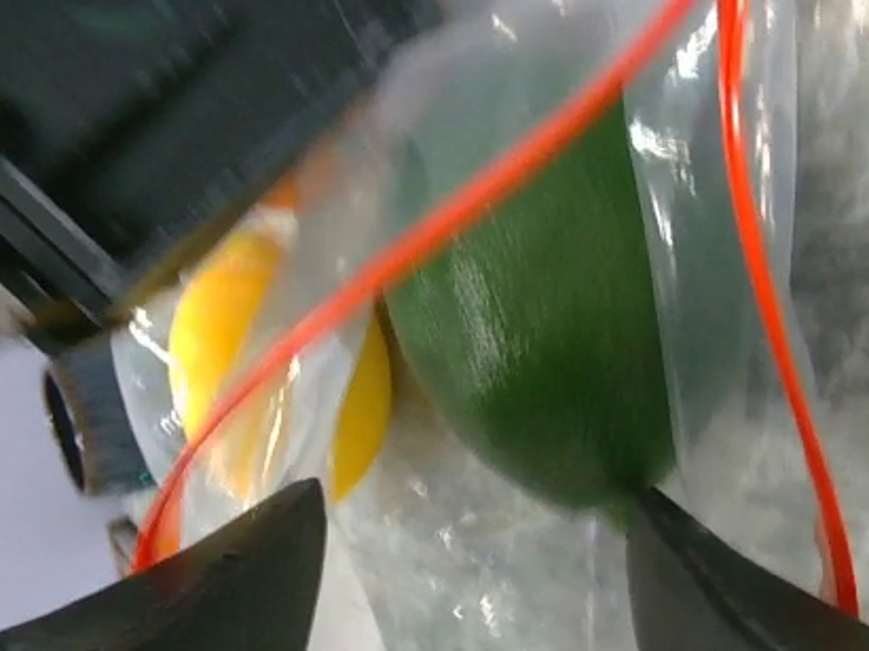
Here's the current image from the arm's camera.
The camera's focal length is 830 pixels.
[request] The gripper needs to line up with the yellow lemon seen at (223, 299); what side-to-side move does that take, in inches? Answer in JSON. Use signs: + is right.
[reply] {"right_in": -3.0}
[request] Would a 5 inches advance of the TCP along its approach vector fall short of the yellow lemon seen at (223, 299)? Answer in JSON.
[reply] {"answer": false}
